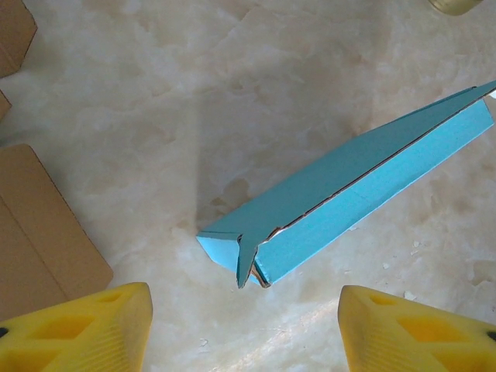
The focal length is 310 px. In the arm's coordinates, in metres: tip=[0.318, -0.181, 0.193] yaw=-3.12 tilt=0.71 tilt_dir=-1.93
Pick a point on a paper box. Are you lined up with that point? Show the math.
Paper box: at (18, 26)
Going straight down, the gripper lands at: (181, 266)
Offset right in the image ≈ -0.137 m
Offset up in the image ≈ 0.182 m
Image right, in the arm's axes = (cos(yaw), sin(yaw)) = (cos(-3.12), sin(-3.12)) = (-1.000, -0.022)
Image up, in the arm's axes = (-sin(yaw), cos(yaw)) = (0.022, -1.000)
Move = offset right * image right + offset up * image up = -0.137 * (-1.000, -0.022) + 0.182 * (0.022, -1.000) = (0.141, -0.179) m
Target = tip + move = (0.318, -0.181) + (0.141, -0.179) = (0.459, -0.360) m
Distance to move = sqrt(0.141^2 + (-0.179)^2) = 0.228 m
Lined up (within 0.02 m)? 0.228 >= 0.02, so no
